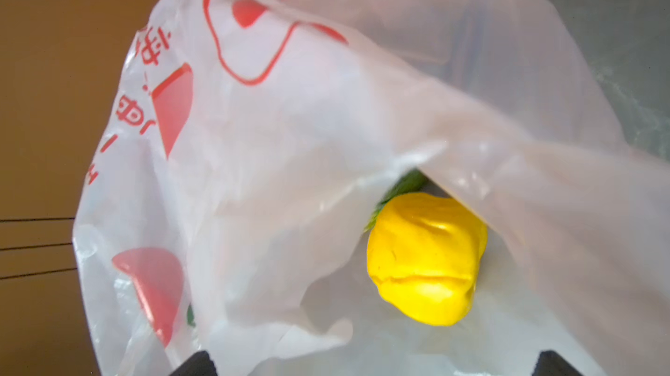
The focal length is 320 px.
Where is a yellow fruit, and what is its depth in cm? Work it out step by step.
Position in the image: (428, 236)
Edges: (408, 316), (438, 197)
Apparent size = sqrt((438 - 408)^2 + (316 - 197)^2) = 123 px
True size: about 6.7 cm
Distance from the camera = focal length * true size / apparent size = 320 * 6.7 / 123 = 17.4 cm
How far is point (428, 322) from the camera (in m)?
0.183
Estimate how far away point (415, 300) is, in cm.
17.5
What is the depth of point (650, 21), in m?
0.170
